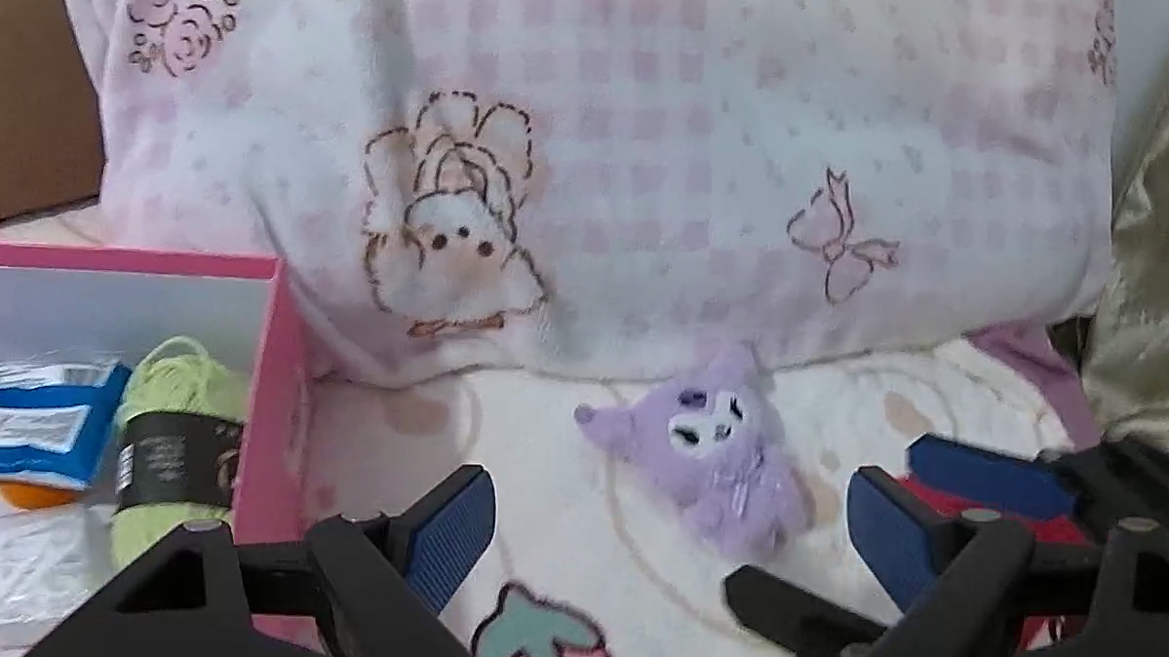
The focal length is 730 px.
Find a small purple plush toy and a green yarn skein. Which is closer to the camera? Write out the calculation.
Small purple plush toy: pixel (713, 462), depth ≈ 35.8 cm
Green yarn skein: pixel (172, 457), depth ≈ 25.4 cm
Comparison: 25.4 < 35.8
Closer: green yarn skein
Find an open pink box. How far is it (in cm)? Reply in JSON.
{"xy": [269, 389], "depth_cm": 26.8}
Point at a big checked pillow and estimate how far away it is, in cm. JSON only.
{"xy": [597, 29], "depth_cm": 34.0}
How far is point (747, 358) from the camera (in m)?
0.40
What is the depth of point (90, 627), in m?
0.06
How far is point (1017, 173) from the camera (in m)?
0.42
